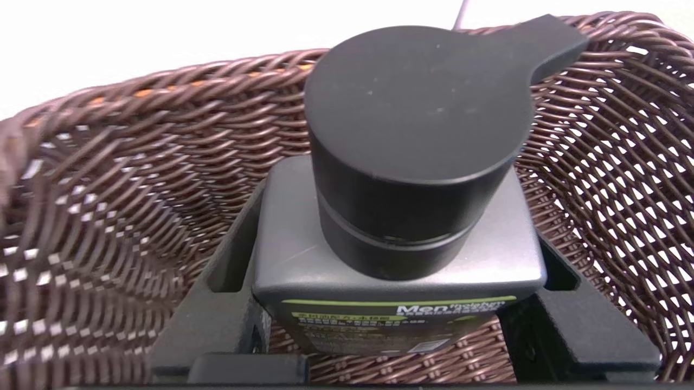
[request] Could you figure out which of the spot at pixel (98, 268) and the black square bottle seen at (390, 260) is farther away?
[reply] spot at pixel (98, 268)
